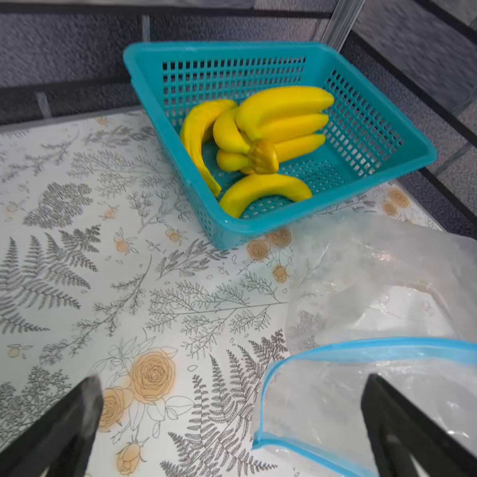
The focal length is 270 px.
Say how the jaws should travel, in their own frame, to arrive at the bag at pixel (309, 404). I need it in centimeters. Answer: 8.1 centimeters to the right, then 17.0 centimeters down, then 10.4 centimeters forward.
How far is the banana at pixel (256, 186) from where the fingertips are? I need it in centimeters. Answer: 27.6 centimeters.
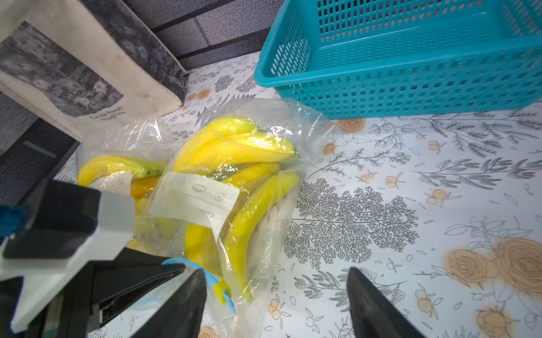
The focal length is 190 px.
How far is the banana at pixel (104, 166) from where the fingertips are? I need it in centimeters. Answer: 35.1 centimeters.
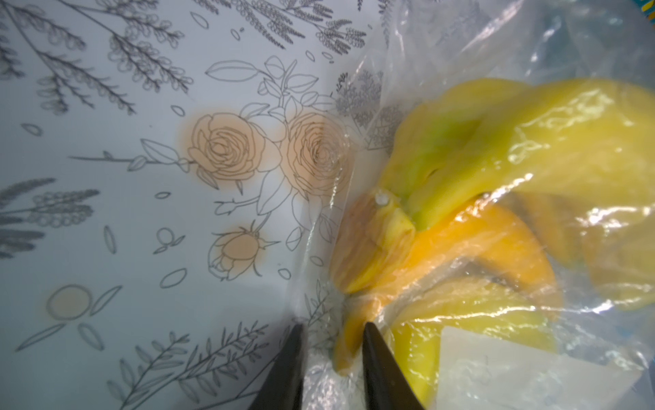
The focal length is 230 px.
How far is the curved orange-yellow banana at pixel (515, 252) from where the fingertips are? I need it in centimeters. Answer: 8.4 centimeters.
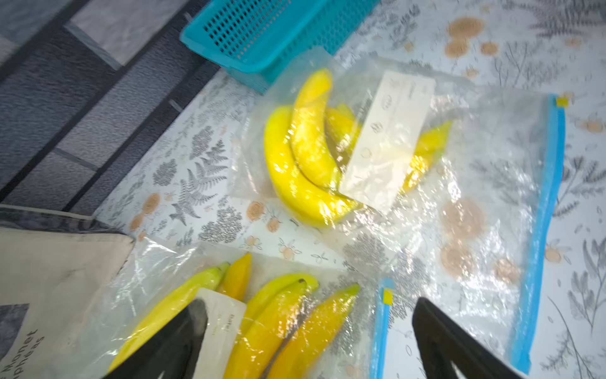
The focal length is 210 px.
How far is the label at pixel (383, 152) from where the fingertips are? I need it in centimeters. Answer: 15.6 centimeters.
